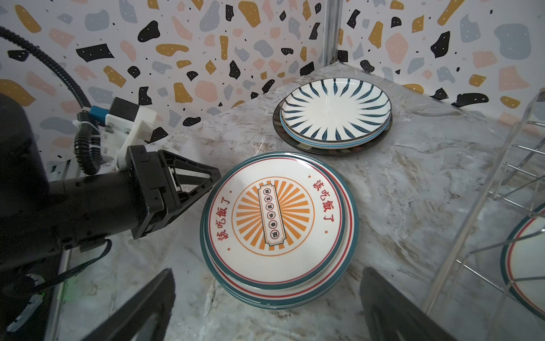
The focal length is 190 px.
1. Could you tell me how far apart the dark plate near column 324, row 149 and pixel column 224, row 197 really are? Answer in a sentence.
The dark plate near column 324, row 149 and pixel column 224, row 197 sit about 18.0 cm from each other.
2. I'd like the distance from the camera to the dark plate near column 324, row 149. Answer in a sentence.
Measured from the camera, the dark plate near column 324, row 149 is 32.4 cm away.
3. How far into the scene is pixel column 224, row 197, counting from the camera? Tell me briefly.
Pixel column 224, row 197 is at a depth of 28.1 cm.
